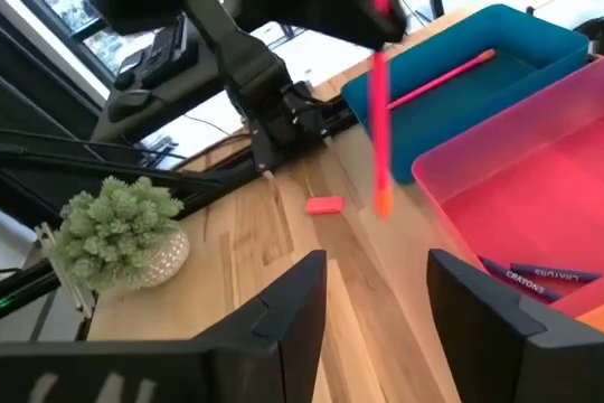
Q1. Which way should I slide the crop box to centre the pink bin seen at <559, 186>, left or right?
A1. Right.

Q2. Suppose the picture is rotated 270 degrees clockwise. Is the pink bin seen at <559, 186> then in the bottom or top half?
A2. Top.

